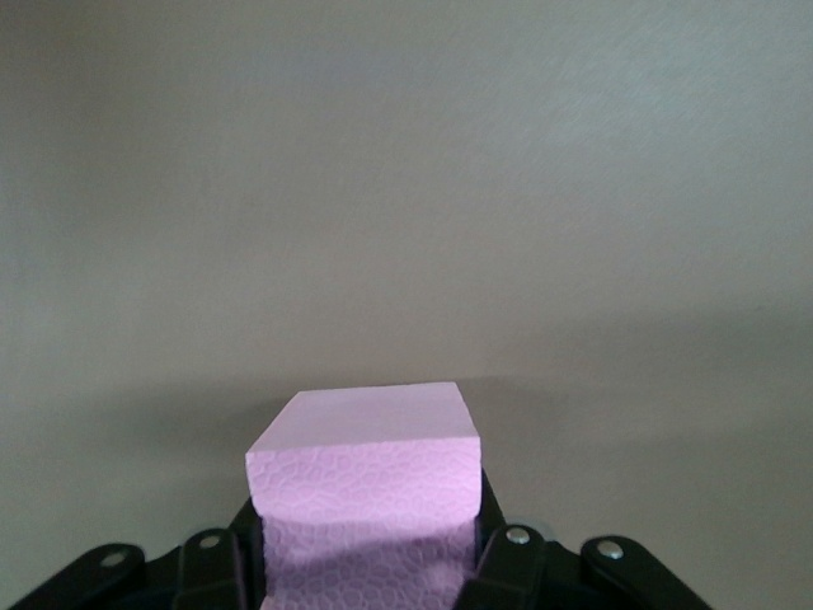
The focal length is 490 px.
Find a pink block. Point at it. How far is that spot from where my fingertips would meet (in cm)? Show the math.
Where the fingertips would meet: at (377, 486), depth ≈ 16.4 cm
Pink block: at (365, 473), depth ≈ 12.2 cm
Forward = object depth - fingertip depth = 12.2 - 16.4 = -4.2 cm
Right of the fingertips ≈ 0.0 cm
Down from the fingertips ≈ -1.9 cm
Total distance = √(forward² + right² + down²) = √((-4.2)² + 0.0² + (-1.9)²) = 4.6 cm
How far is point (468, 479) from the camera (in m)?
0.12
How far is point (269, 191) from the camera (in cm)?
20.6
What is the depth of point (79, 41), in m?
0.20
